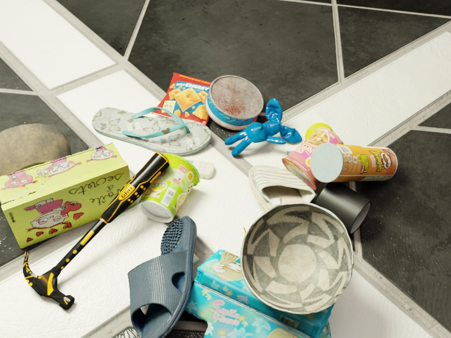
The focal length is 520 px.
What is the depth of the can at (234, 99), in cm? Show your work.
Endpoints: (205, 102), (263, 102)
True span ~ 13.7 cm
Apparent span = 263 - 205 = 58 px
Depth = focal length * true span / apparent span = 520 * 13.7 / 58 = 122.8 cm
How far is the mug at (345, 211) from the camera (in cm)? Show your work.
Endpoints: (322, 188), (362, 222)
True span ~ 10.6 cm
Apparent span = sqrt((362 - 322)**2 + (222 - 188)**2) = 52 px
Depth = focal length * true span / apparent span = 520 * 10.6 / 52 = 106.0 cm
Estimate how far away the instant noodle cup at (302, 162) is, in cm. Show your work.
Endpoints: (334, 132), (297, 177)
True span ~ 12.1 cm
Apparent span = sqrt((334 - 297)**2 + (177 - 132)**2) = 58 px
Depth = focal length * true span / apparent span = 520 * 12.1 / 58 = 108.5 cm
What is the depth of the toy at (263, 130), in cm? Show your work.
Endpoints: (224, 143), (281, 106)
True span ~ 15.0 cm
Apparent span = sqrt((281 - 224)**2 + (143 - 106)**2) = 68 px
Depth = focal length * true span / apparent span = 520 * 15.0 / 68 = 114.7 cm
